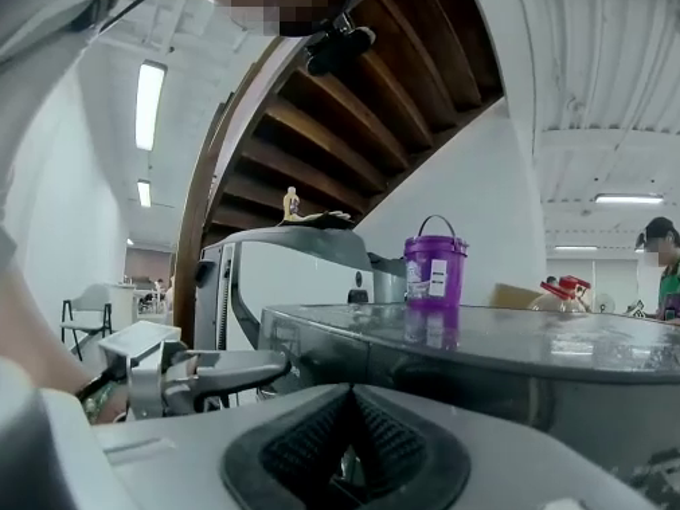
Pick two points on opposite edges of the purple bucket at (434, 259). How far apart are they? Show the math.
Real span ≈ 13.6 cm
Opposite edges: (407, 261), (462, 261)
Span in the image = 462 - 407 = 55 px
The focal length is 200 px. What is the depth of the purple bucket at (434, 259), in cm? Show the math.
Depth = focal length × real span / span in the image = 200 × 13.6 / 55 = 49.5 cm
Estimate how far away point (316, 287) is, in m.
0.55
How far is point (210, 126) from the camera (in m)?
1.13
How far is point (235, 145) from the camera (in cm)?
88.8
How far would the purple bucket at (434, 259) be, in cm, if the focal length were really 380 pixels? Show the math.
Depth = focal length × real span / span in the image = 380 × 13.6 / 55 = 94.0 cm
